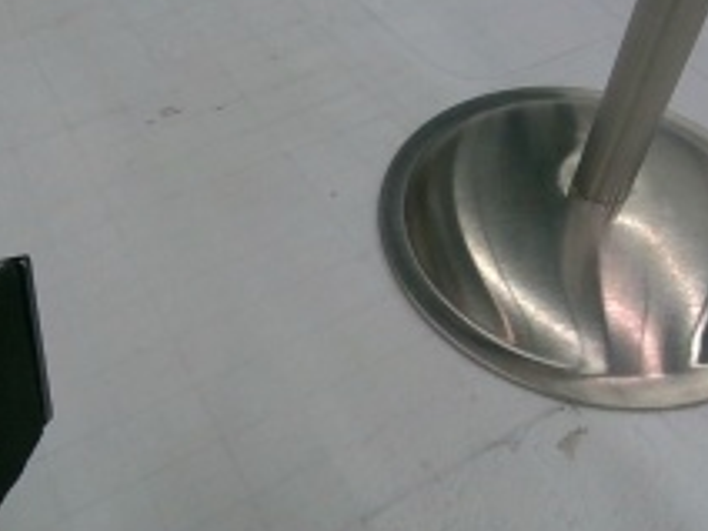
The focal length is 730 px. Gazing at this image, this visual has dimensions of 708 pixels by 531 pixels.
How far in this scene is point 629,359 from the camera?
0.224 metres

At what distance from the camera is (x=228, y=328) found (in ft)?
0.764

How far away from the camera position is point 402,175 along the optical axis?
0.902 feet

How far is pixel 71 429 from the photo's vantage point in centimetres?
21.0

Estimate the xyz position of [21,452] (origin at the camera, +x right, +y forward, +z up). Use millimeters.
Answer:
(-39, 84, -22)

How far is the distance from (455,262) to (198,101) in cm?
13.3

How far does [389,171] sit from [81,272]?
0.386 ft

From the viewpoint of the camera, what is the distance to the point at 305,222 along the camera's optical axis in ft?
0.860

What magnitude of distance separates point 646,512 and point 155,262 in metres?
0.169

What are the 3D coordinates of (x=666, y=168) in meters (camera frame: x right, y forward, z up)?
(0.115, 0.275, 0.036)

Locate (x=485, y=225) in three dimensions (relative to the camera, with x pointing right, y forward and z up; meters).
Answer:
(0.046, 0.258, 0.014)

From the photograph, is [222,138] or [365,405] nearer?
[365,405]

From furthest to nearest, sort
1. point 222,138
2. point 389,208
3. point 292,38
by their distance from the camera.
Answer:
point 292,38
point 222,138
point 389,208

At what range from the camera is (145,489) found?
0.655 ft

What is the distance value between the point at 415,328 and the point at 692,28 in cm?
11.6

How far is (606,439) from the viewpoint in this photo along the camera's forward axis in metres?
0.213

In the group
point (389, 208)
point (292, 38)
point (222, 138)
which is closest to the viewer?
point (389, 208)

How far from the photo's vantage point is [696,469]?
8.20 inches

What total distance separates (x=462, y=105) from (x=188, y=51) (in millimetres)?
126

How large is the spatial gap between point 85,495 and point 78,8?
0.249 m

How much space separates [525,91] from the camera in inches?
12.12

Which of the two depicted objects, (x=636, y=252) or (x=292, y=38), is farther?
(x=292, y=38)

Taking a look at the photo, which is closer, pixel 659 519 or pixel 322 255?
pixel 659 519
